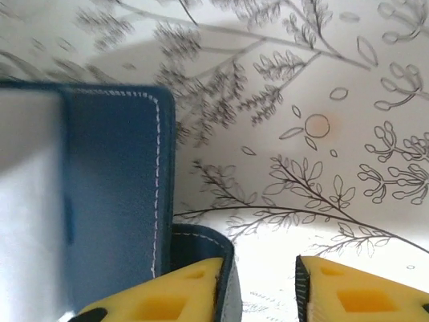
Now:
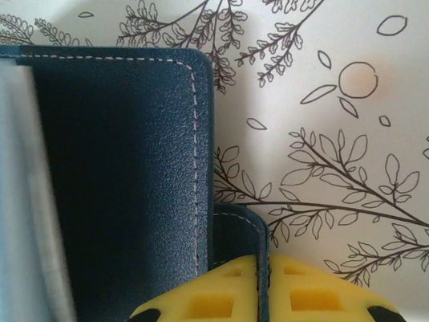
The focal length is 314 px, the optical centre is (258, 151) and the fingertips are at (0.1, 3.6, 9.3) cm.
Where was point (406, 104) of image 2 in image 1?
[346, 143]
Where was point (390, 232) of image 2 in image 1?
[336, 228]
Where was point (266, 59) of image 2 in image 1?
[257, 107]
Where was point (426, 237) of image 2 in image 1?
[360, 232]
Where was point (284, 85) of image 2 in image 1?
[268, 126]
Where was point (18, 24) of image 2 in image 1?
[72, 67]
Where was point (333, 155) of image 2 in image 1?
[300, 174]
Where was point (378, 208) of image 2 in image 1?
[328, 211]
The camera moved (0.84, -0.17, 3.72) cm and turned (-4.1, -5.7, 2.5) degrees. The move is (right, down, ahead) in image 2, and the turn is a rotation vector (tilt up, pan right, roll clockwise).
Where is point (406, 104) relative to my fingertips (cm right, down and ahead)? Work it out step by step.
Same point in image 1: (346, 143)
Lens distortion: small
With the camera's turn undone = (346, 143) rotated by (4.1, 5.7, -2.5) degrees = (380, 115)
Shift in x = 380 - 406 = -26 px
Pixels from centre = 380 - 258 = 122 px
Depth = (focal length * move right - pixels from centre * move ahead) / shift = (314 * 0.84 - 122 * 3.72) / (-26) = (263.76 - 453.84) / (-26) = -190.08 / (-26) = 7.3 cm
Right of the camera = (x - centre x) * depth / focal length = (406 - 258) * 7.3 / 314 = 3.4 cm
Down from the camera = (y - centre y) * depth / focal length = (104 - 151) * 7.3 / 314 = -1.1 cm
Offset = (right, down, depth) - fingertips = (3.4, -1.1, 7.3) - (0.1, 3.6, 9.3) = (3.3, -4.7, -2.0) cm
Is that point where the fingertips would close? no
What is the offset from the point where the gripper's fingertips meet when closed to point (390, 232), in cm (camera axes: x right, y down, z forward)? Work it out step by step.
Same point in image 1: (336, 228)
Lens distortion: small
With the camera's turn undone = (336, 228) rotated by (4.1, 5.7, -2.5) degrees = (372, 202)
Shift in y = 202 - 232 = -30 px
Pixels from centre = 202 - 151 = 51 px
Depth = (focal length * move down - pixels from centre * move ahead) / shift = (314 * (-0.17) - 51 * 3.72) / (-30) = (-53.38 - 189.72) / (-30) = -243.1 / (-30) = 8.1 cm
Right of the camera = (x - centre x) * depth / focal length = (390 - 258) * 8.1 / 314 = 3.4 cm
Down from the camera = (y - centre y) * depth / focal length = (232 - 151) * 8.1 / 314 = 2.1 cm
Offset = (right, down, depth) - fingertips = (3.4, 2.1, 8.1) - (0.1, 3.6, 9.3) = (3.3, -1.5, -1.2) cm
Is that point where the fingertips would close? maybe
